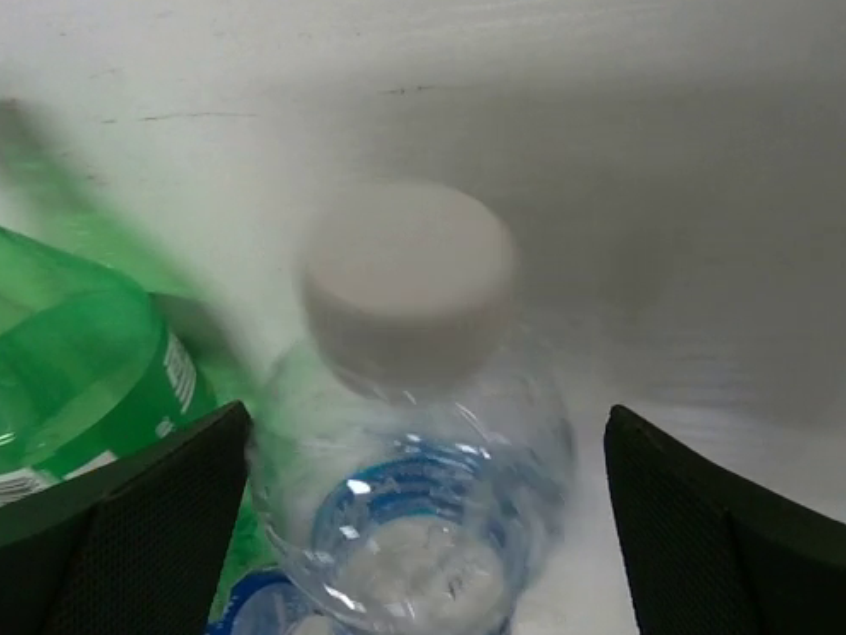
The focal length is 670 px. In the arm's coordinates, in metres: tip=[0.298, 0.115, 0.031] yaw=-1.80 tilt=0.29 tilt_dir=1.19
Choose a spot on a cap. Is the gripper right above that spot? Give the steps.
Cap: pixel (408, 270)
Where the gripper would land: (446, 368)
Error right in the picture: about -0.010 m
Error up in the picture: about 0.024 m
Picture right, in the arm's axes = (cos(yaw), sin(yaw)) = (cos(-1.80), sin(-1.80)) = (-0.227, -0.974)
Picture up, in the arm's axes = (-sin(yaw), cos(yaw)) = (0.974, -0.227)
Move = error right * picture right + error up * picture up = -0.010 * (-0.227, -0.974) + 0.024 * (0.974, -0.227) = (0.026, 0.004) m
Target = tip + move = (0.298, 0.115) + (0.026, 0.004) = (0.324, 0.119) m
Distance to move = sqrt(0.026^2 + 0.004^2) = 0.026 m
Lined up (within 0.02 m)? 0.026 >= 0.02, so no
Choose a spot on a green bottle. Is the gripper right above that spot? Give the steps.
Green bottle: pixel (52, 371)
Where the gripper would land: (446, 368)
Error right in the picture: about -0.084 m
Error up in the picture: about 0.005 m
Picture right, in the arm's axes = (cos(yaw), sin(yaw)) = (cos(-1.80), sin(-1.80)) = (-0.227, -0.974)
Picture up, in the arm's axes = (-sin(yaw), cos(yaw)) = (0.974, -0.227)
Move = error right * picture right + error up * picture up = -0.084 * (-0.227, -0.974) + 0.005 * (0.974, -0.227) = (0.024, 0.081) m
Target = tip + move = (0.298, 0.115) + (0.024, 0.081) = (0.322, 0.196) m
Distance to move = sqrt(0.024^2 + 0.081^2) = 0.084 m
Lined up (within 0.02 m)? 0.084 >= 0.02, so no
